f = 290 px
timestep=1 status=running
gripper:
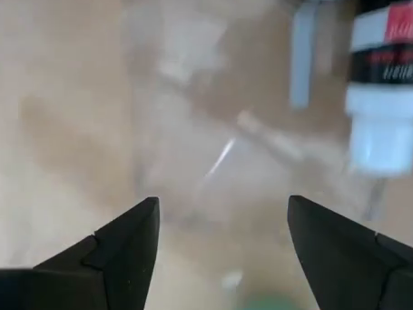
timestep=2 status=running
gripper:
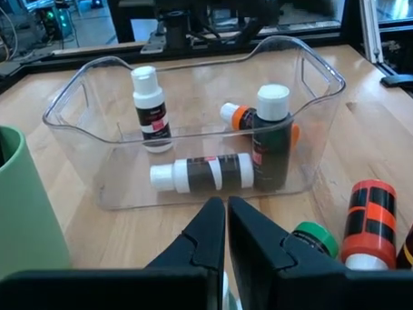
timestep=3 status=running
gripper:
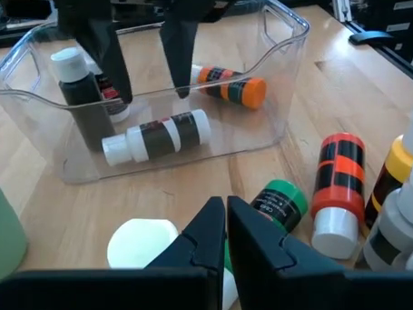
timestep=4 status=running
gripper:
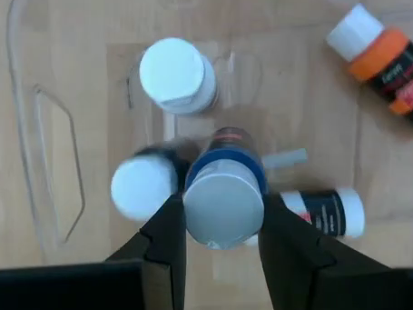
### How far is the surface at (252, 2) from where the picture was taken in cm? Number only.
20.9

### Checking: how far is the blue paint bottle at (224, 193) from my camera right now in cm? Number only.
9.1

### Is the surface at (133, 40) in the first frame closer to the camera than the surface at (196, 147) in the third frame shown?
yep

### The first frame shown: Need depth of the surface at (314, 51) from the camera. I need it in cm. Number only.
14.3

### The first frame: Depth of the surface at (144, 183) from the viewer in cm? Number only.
18.6

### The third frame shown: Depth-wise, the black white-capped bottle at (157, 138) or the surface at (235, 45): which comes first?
black white-capped bottle at (157, 138)

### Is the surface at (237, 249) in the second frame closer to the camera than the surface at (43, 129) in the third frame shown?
yep

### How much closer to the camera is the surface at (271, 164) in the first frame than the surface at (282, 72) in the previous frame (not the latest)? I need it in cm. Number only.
6.1

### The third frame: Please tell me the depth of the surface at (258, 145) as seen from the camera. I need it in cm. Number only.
27.4

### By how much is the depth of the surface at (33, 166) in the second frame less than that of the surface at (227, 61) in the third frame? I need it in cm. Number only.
25.9

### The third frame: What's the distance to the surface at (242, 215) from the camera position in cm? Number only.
8.8

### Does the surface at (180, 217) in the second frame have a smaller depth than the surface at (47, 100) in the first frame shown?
nope

